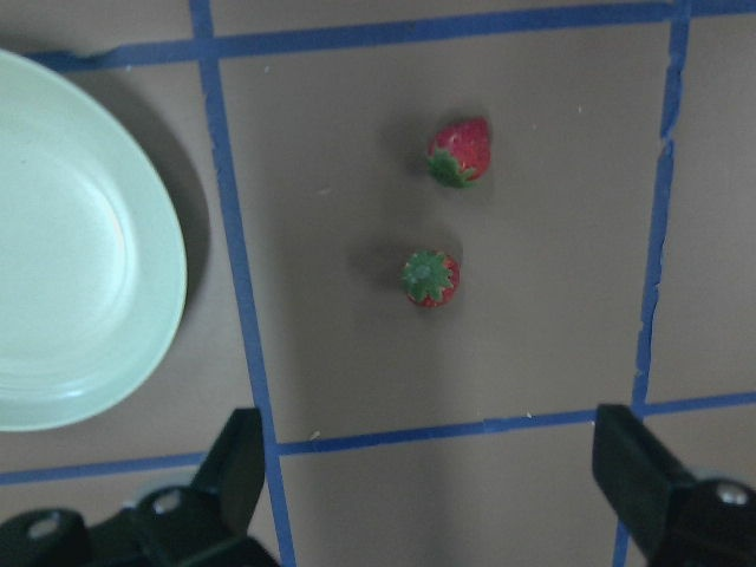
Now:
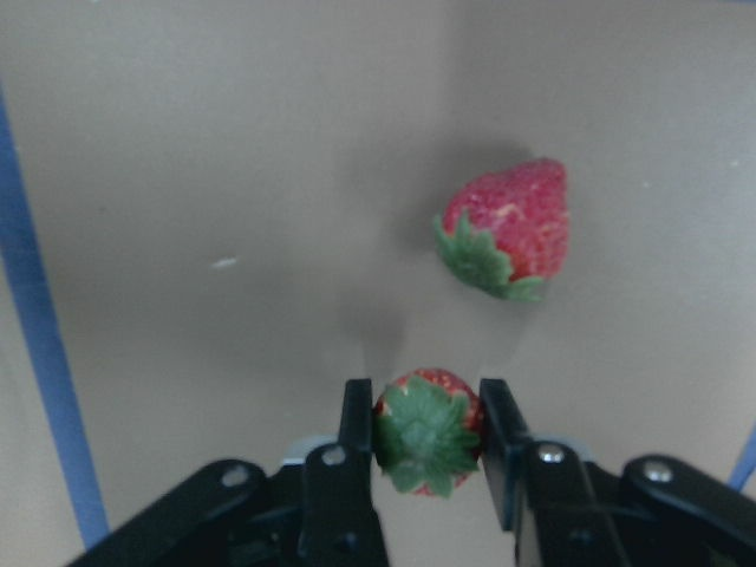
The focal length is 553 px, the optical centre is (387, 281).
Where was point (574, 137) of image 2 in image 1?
[490, 106]
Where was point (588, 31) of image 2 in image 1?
[486, 54]
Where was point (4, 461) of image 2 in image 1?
[214, 318]
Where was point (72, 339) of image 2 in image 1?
[251, 241]
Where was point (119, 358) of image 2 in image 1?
[274, 250]
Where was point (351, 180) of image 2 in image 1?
[382, 141]
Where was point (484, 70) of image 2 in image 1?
[439, 79]
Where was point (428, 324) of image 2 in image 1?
[431, 217]
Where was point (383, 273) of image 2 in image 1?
[404, 189]
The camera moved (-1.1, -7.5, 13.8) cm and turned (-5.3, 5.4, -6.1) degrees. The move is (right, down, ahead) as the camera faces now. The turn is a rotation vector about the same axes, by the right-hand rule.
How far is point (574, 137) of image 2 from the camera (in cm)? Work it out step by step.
Match in image 1: (490, 106)
Lens distortion: small
Without the rotation = (490, 106) rotated by (5.3, -5.4, 6.1) degrees = (460, 61)
Parallax in x = 460 - 574 = -114 px
Pixels from centre = 460 - 387 = 73 px
Depth = (focal length * move right - pixels from centre * move ahead) / parallax = (553 * (-1.1) - 73 * 13.8) / (-114) = (-608.3 - 1007.4) / (-114) = -1615.7 / (-114) = 14.2 cm
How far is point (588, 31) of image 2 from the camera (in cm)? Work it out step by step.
Match in image 1: (486, 54)
Lens distortion: small
Without the rotation = (486, 54) rotated by (5.3, -5.4, 6.1) degrees = (463, 5)
Parallax in x = 463 - 588 = -125 px
Pixels from centre = 463 - 387 = 76 px
Depth = (focal length * move right - pixels from centre * move ahead) / parallax = (553 * (-1.1) - 76 * 13.8) / (-125) = (-608.3 - 1048.8) / (-125) = -1657.1 / (-125) = 13.3 cm
